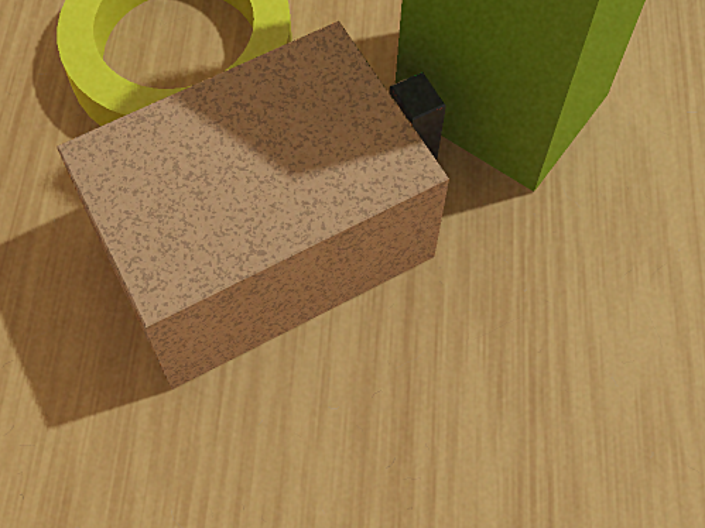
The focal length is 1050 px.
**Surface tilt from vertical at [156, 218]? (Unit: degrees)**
90

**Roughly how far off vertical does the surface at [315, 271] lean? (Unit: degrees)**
0

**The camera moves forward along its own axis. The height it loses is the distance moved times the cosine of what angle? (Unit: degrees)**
25

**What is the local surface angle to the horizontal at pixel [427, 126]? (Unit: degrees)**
90

